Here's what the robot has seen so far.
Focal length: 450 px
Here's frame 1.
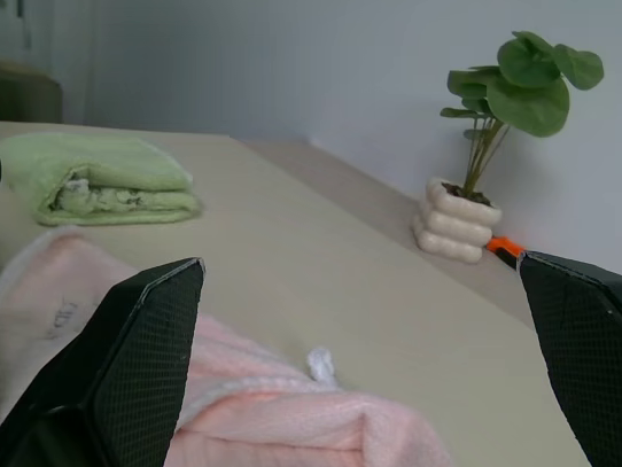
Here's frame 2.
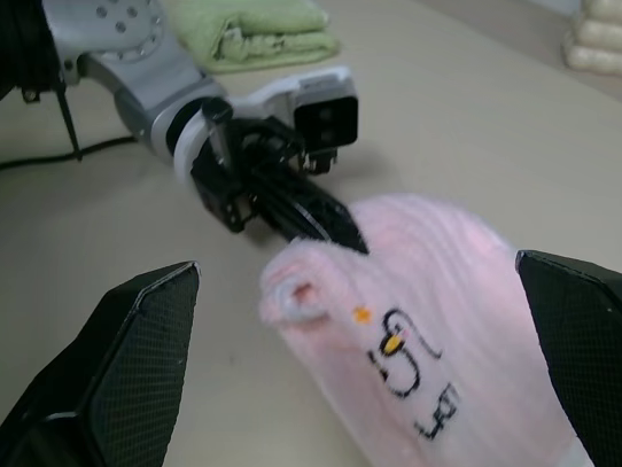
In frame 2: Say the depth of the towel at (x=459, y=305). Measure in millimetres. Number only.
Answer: 211
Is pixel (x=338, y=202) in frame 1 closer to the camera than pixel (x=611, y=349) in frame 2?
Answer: no
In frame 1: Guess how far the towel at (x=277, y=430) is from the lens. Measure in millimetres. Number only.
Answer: 236
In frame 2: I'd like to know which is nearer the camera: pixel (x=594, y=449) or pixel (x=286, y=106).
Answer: pixel (x=594, y=449)
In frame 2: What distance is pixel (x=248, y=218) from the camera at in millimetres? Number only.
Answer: 254
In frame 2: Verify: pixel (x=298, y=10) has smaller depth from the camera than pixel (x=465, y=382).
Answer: no
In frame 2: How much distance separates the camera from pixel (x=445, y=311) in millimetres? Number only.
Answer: 208
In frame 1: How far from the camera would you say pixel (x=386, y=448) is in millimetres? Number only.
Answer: 229
